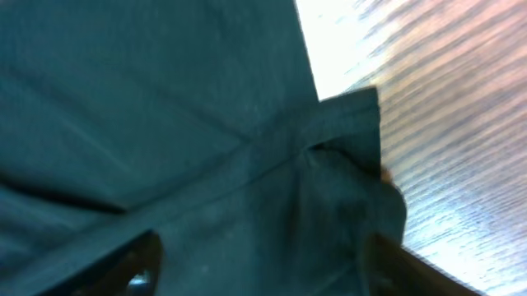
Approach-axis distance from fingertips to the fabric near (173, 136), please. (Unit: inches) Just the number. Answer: 3.9
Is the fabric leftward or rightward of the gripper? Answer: left
